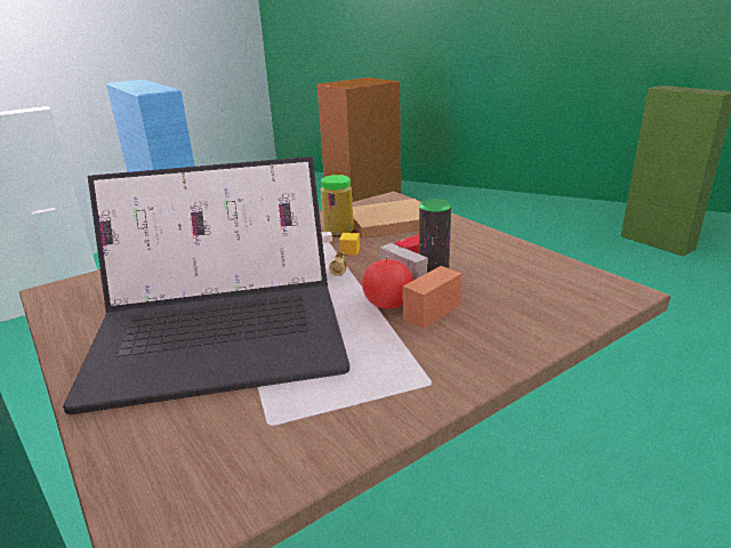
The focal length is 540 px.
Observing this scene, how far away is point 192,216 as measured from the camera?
2.852 feet

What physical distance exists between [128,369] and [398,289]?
38.9cm

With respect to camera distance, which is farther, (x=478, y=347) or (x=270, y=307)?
(x=270, y=307)

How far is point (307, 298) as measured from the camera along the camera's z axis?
86.9 cm

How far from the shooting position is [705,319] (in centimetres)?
248.6

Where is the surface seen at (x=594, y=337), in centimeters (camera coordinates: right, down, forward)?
(32.2, 8.9, 76.2)

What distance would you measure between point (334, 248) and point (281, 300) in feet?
0.794

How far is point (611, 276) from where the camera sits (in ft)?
3.026

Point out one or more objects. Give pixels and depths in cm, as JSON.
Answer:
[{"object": "box", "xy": [386, 218], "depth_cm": 114.3}, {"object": "cube", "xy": [350, 243], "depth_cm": 103.0}, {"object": "block", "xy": [432, 296], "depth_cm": 79.0}, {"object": "laptop", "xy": [208, 284], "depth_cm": 87.6}]

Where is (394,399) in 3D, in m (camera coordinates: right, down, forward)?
(0.035, 0.152, 0.660)

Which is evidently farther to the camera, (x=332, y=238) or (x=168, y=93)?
(x=168, y=93)

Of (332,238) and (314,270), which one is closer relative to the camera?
(314,270)

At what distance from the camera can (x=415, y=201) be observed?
123.4 centimetres

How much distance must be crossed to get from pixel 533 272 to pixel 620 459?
1.142 meters

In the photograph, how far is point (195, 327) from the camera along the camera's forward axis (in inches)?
31.56

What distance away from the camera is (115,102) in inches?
83.72

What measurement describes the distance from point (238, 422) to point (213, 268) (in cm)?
32.0

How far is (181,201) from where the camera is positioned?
0.866 m
